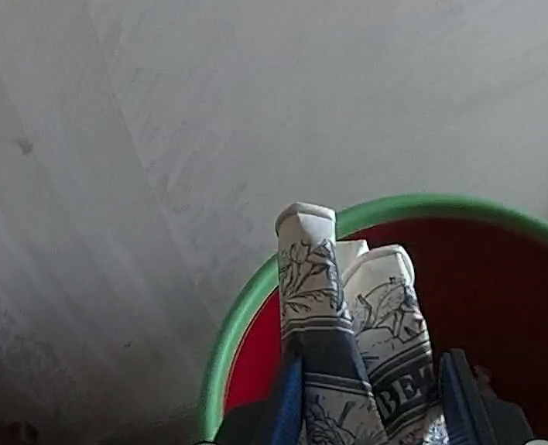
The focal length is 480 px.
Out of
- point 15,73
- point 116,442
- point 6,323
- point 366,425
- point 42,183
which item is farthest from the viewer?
point 116,442

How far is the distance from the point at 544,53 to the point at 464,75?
0.101 meters

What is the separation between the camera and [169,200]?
0.393 metres

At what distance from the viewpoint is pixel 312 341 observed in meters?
0.119

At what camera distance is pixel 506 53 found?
1.271 feet

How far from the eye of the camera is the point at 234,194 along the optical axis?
0.410m

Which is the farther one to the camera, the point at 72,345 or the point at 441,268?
the point at 72,345

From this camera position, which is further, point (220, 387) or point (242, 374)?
point (242, 374)

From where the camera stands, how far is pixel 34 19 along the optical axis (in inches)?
10.34

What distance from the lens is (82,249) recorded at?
39.5 cm

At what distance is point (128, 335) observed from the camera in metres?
0.482

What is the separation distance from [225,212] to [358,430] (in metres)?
0.326

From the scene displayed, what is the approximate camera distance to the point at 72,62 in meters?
0.292

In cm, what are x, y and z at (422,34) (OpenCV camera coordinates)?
(11.5, -15.5, 35.4)

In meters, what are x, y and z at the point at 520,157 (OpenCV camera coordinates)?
(0.277, -0.078, 0.488)

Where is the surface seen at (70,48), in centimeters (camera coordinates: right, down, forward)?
(-14.1, -11.5, 28.5)

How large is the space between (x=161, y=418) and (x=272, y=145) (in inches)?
16.60

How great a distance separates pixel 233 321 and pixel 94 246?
8.31 inches

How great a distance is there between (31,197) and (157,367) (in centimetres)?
26.8

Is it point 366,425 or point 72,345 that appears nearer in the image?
point 366,425

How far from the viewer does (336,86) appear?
0.367m

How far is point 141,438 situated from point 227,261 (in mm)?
354

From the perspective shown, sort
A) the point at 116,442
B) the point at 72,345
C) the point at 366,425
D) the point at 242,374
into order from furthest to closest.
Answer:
the point at 116,442 > the point at 72,345 > the point at 242,374 > the point at 366,425
